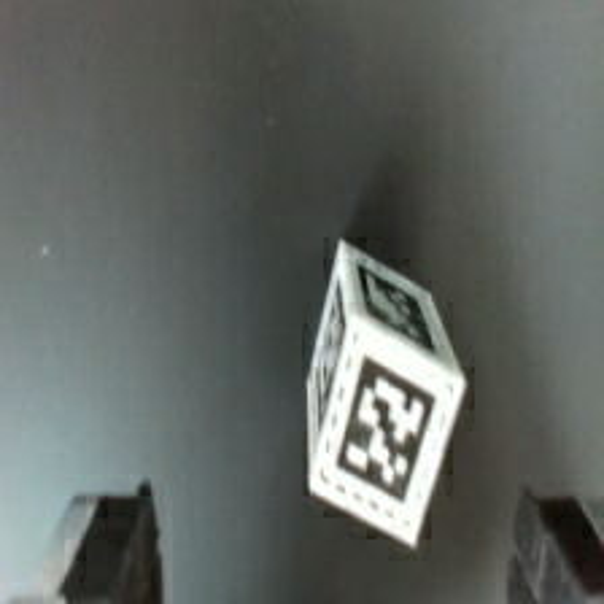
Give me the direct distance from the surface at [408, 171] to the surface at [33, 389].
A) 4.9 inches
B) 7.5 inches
A) 4.9 inches

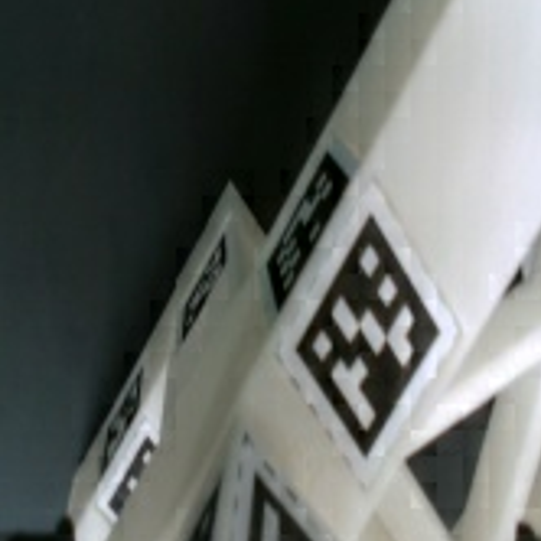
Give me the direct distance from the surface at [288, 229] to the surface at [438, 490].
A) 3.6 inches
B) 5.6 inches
B) 5.6 inches

